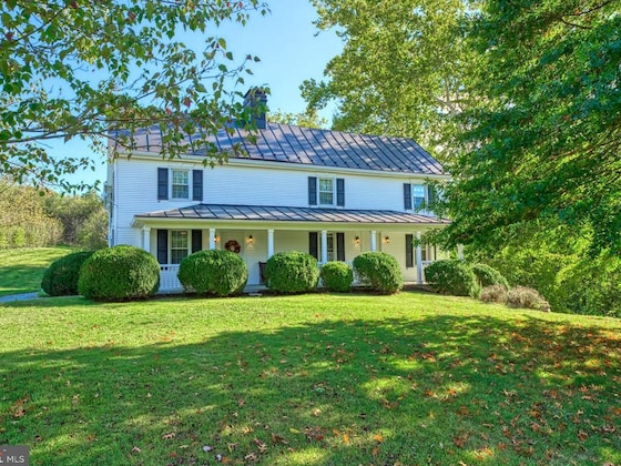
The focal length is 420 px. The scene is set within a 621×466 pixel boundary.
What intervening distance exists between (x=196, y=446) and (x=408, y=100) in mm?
24476

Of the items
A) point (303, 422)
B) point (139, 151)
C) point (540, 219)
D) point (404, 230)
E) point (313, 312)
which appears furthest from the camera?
point (404, 230)

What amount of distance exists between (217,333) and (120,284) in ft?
16.7

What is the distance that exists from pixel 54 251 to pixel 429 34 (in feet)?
108

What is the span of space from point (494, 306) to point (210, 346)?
941 centimetres

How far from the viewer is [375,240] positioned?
18320 mm

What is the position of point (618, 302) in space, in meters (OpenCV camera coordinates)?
(17.81, 4.01, 24.24)

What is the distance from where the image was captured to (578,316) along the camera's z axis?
11.3 metres

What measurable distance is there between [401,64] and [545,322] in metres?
17.8

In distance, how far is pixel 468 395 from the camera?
186 inches

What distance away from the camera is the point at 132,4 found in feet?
14.7

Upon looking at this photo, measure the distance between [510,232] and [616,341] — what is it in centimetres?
310

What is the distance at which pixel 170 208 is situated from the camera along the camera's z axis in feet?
49.4

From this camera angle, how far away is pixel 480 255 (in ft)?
26.8

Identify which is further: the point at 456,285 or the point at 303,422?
the point at 456,285

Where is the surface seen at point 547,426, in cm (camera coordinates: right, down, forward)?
(231, 189, 407)

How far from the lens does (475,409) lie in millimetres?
4349

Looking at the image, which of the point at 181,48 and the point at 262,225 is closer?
the point at 181,48

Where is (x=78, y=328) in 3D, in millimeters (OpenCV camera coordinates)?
(-4439, 1831, 7913)

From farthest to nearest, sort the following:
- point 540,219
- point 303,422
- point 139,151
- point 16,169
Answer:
point 139,151 > point 540,219 > point 16,169 > point 303,422

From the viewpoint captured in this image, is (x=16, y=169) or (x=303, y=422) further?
(x=16, y=169)

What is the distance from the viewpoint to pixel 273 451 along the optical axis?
11.0 feet

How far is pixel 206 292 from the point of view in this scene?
41.8ft
